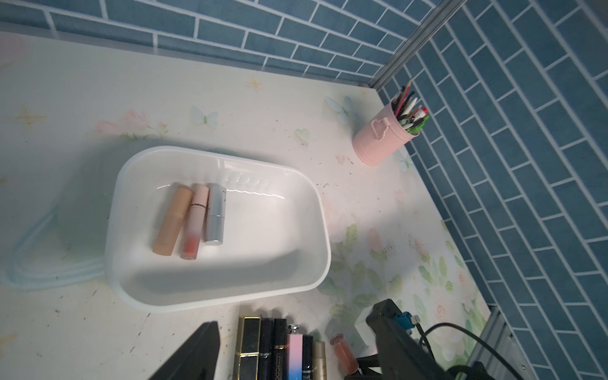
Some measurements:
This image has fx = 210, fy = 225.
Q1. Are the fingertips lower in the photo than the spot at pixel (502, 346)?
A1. no

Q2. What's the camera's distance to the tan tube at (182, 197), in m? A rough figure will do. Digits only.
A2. 0.27

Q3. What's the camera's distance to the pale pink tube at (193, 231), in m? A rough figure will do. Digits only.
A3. 0.26

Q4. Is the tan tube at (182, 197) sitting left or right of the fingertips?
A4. left

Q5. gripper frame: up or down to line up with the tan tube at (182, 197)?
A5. down

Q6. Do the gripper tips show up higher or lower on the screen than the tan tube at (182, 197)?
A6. lower

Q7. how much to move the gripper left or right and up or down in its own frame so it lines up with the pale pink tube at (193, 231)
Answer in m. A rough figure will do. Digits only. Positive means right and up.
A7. -0.13, -0.06

